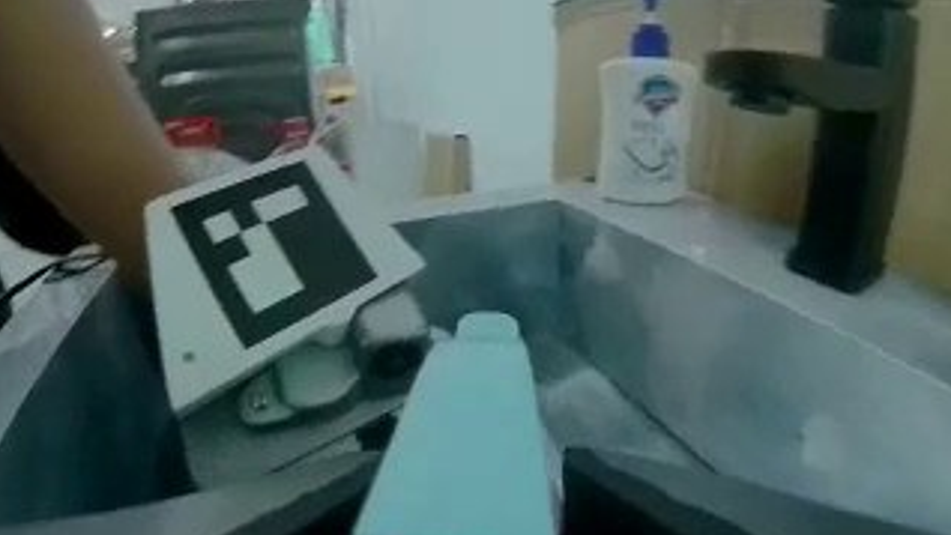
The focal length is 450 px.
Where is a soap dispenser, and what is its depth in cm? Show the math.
Location: (641, 130)
Endpoints: (602, 98), (692, 98)
Size in the image = 692 - 602 = 90 px
True size: about 7.2 cm
Depth = focal length * true size / size in the image = 450 * 7.2 / 90 = 36.0 cm
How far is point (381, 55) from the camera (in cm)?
154.4
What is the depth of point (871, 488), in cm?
15.9
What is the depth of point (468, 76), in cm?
91.0
